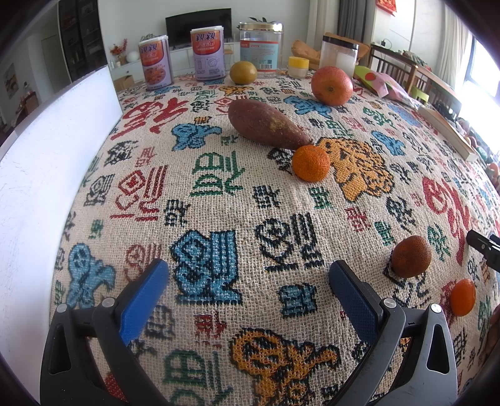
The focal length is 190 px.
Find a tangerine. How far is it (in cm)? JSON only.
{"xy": [309, 160], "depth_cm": 14.4}
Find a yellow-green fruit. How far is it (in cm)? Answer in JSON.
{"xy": [243, 72], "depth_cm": 28.3}
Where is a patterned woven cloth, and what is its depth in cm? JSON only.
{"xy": [249, 323], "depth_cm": 9.4}
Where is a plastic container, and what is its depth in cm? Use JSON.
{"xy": [262, 42], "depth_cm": 27.1}
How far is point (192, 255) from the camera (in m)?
0.119
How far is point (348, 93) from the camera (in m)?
0.228
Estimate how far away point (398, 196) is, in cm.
14.9
